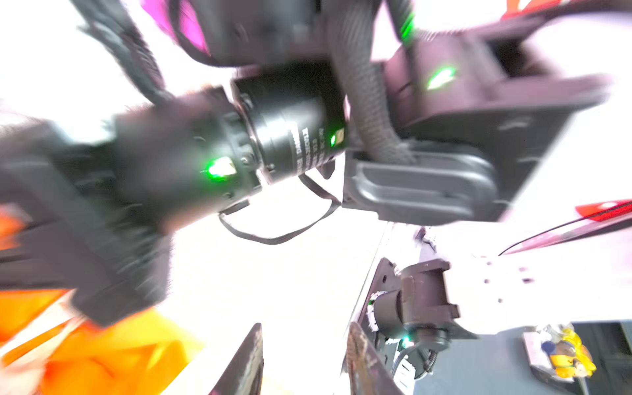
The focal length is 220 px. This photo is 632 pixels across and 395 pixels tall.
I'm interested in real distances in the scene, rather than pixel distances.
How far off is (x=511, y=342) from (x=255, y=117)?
0.657 m

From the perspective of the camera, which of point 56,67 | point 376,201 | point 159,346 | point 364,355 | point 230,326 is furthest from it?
point 56,67

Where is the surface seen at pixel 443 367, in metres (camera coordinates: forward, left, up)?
(0.370, -0.232, -0.252)

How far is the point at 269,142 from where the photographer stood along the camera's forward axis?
0.100 metres

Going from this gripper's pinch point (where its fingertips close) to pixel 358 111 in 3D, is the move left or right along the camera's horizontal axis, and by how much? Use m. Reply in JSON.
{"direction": "right", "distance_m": 0.020}

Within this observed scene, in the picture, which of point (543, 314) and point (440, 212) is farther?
point (543, 314)

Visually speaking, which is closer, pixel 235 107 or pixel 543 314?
pixel 235 107

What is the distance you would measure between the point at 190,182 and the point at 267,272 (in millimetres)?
250

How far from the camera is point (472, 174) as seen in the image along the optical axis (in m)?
0.081

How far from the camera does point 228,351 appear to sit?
0.262 meters

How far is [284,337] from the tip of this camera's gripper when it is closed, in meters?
0.230

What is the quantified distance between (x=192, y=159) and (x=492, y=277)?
27.1 centimetres

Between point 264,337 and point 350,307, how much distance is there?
142 millimetres

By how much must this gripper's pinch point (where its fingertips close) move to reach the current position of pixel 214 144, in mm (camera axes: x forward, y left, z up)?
(1, 39, 76)

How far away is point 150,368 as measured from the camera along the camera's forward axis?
0.596 ft

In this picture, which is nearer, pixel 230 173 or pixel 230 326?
pixel 230 173

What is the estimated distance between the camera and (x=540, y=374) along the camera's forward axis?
43.5 centimetres

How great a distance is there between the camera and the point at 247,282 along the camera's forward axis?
30.6 cm

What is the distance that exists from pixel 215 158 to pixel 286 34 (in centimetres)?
5.2

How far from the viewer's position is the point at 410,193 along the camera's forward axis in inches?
3.58

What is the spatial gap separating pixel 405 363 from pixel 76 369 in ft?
1.286

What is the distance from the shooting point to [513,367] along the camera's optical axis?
0.435 meters

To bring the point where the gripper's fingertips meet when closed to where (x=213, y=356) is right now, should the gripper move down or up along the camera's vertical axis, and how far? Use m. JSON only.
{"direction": "down", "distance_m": 0.110}

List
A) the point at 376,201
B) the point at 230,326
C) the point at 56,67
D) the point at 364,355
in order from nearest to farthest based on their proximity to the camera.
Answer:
the point at 364,355 < the point at 376,201 < the point at 230,326 < the point at 56,67

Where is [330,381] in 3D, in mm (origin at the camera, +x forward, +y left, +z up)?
(292, -33, -217)

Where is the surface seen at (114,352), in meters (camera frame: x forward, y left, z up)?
(0.180, 0.157, -0.111)

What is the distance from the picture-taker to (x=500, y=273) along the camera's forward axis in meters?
0.209
